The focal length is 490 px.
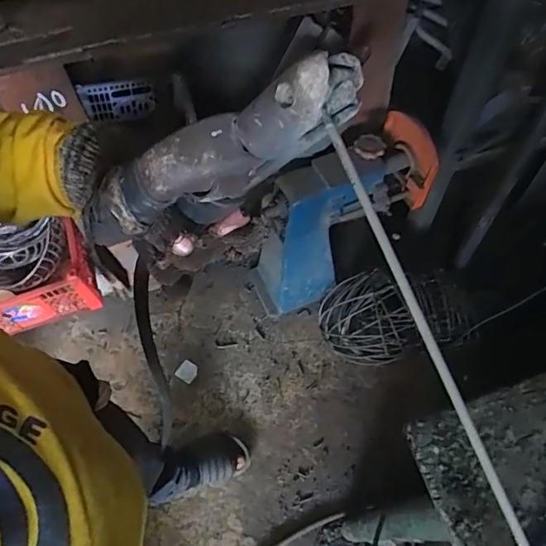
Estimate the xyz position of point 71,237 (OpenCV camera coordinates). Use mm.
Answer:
(-479, -84, 1167)

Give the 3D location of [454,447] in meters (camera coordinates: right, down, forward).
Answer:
(0.123, 0.118, 0.331)

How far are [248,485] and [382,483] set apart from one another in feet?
1.02

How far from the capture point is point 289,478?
1155 millimetres

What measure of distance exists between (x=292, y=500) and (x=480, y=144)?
0.93 metres

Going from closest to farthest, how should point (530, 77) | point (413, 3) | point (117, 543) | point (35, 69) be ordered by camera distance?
1. point (117, 543)
2. point (35, 69)
3. point (530, 77)
4. point (413, 3)

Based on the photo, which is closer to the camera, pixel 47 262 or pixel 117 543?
pixel 117 543

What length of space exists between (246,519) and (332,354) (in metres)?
0.44

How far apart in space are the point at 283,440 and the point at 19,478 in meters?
1.02

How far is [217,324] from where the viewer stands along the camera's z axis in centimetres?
136.0

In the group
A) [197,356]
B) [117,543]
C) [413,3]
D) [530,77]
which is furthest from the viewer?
[197,356]

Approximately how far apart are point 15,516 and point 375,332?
1.08 m

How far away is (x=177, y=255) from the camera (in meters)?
0.31

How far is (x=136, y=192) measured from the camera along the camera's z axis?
235 mm

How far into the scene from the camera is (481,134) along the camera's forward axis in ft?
3.71

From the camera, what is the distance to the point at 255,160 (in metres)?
0.23

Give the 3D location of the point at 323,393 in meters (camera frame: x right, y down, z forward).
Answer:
(0.130, 0.308, 1.257)

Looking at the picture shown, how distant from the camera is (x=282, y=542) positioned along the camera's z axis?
1.09 metres

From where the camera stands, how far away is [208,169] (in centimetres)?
21.7

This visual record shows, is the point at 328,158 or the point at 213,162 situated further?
the point at 328,158

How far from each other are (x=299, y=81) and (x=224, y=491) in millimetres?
1135

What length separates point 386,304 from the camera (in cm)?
122.3

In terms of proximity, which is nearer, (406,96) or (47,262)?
(47,262)
